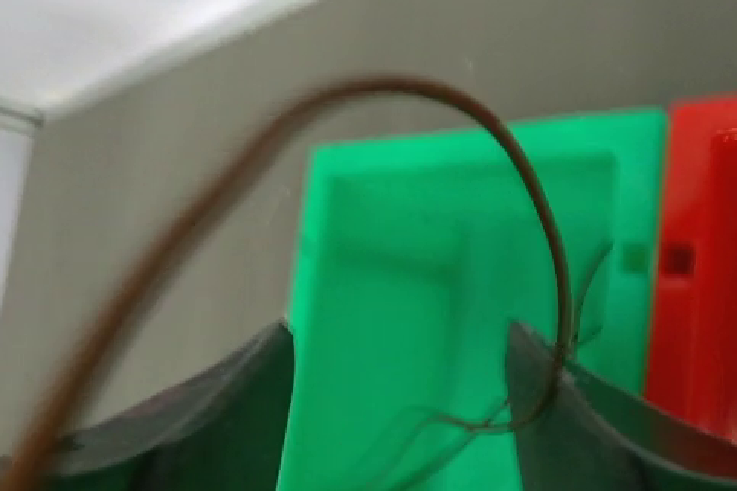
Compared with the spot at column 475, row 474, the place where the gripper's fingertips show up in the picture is higher.
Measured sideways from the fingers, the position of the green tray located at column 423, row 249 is 0.007 m to the right.
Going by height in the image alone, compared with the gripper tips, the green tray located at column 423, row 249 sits higher.
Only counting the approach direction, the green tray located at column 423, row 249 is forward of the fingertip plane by 0.064 m.
